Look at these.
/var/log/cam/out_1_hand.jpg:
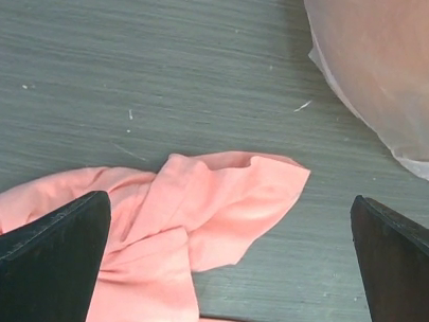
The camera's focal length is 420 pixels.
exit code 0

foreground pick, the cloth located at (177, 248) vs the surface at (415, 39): the surface at (415, 39)
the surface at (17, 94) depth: 42 centimetres
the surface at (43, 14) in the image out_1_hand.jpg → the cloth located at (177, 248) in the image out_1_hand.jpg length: 28 centimetres
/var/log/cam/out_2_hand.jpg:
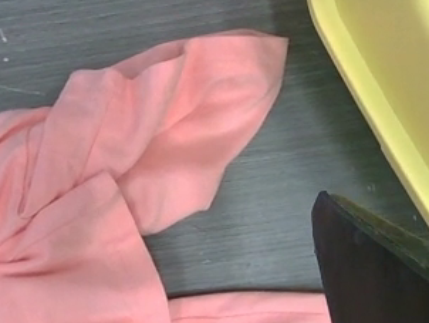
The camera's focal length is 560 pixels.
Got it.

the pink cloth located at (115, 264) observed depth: 34 centimetres
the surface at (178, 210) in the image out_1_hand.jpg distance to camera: 38 centimetres
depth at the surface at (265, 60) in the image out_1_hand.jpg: 46 centimetres
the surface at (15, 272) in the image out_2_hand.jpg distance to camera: 33 centimetres
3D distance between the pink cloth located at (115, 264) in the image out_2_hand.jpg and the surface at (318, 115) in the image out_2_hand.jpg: 17 centimetres
